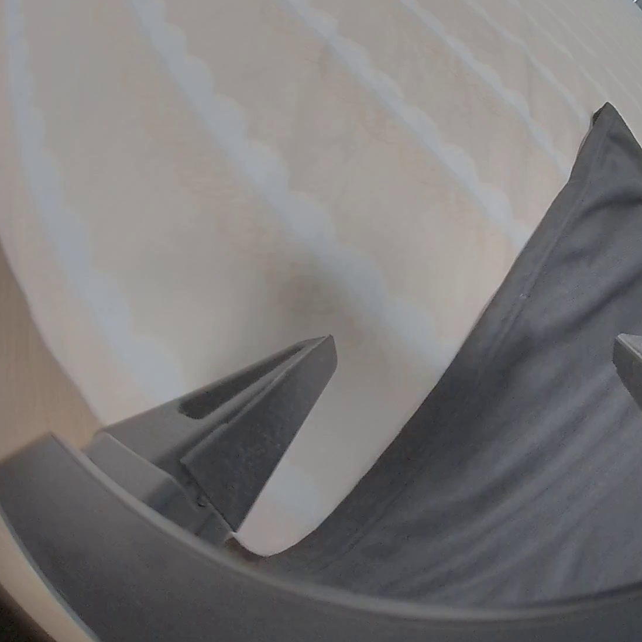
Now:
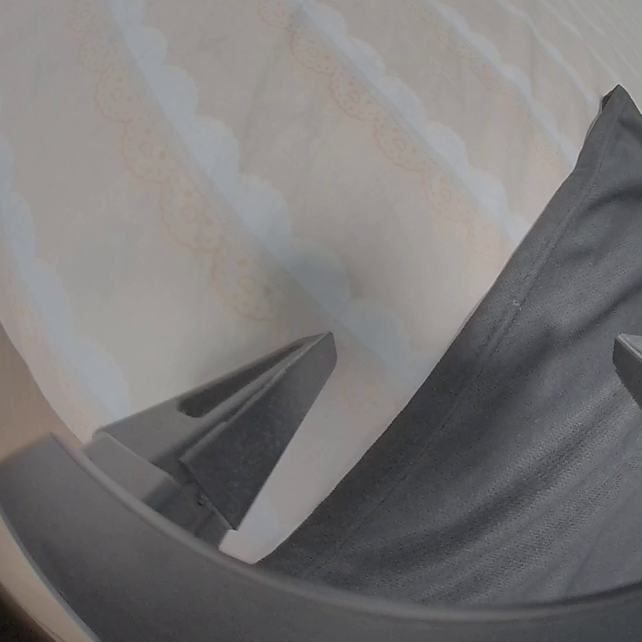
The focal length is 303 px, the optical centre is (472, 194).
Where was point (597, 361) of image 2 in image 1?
[594, 349]
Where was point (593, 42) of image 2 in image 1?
[583, 61]
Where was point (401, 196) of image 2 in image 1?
[424, 208]
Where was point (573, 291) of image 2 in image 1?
[571, 288]
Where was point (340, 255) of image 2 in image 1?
[377, 258]
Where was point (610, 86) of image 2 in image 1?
[600, 103]
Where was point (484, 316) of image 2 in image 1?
[496, 309]
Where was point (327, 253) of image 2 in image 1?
[366, 256]
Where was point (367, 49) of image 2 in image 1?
[388, 80]
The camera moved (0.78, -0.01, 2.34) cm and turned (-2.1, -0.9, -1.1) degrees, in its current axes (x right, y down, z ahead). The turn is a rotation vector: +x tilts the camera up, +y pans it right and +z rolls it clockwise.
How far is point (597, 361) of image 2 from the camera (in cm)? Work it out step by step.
In image 1: (594, 349)
Lens distortion: too large to triangulate
Depth by eye ≈ 14.1 cm
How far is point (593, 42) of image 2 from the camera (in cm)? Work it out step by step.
In image 1: (583, 61)
Lens distortion: too large to triangulate
Depth by eye ≈ 29.7 cm
